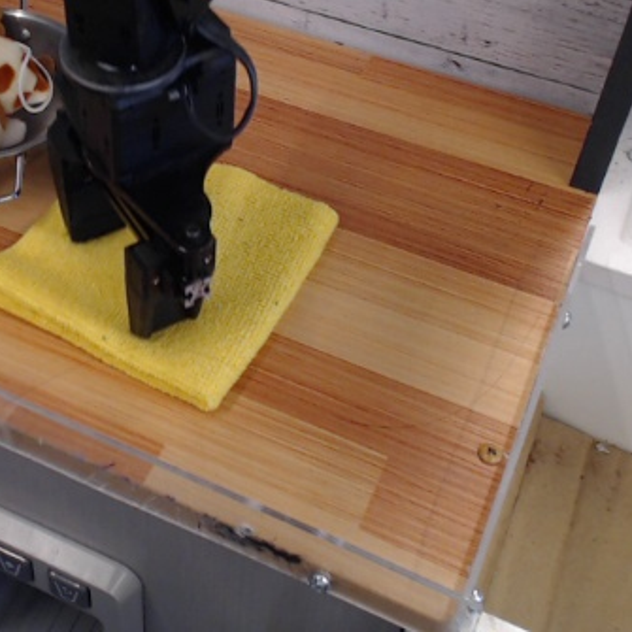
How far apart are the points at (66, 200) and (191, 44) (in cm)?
9.8
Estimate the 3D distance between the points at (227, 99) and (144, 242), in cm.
5.5
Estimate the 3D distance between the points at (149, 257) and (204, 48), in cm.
7.1
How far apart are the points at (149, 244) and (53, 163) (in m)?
0.07
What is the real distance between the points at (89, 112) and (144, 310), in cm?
7.1
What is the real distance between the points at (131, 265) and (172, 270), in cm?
1.6
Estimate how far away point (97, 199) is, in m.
0.44
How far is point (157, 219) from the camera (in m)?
0.37
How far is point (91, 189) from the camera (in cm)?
43.6
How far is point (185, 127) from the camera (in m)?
0.38
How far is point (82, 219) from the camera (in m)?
0.44
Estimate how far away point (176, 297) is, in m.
0.41
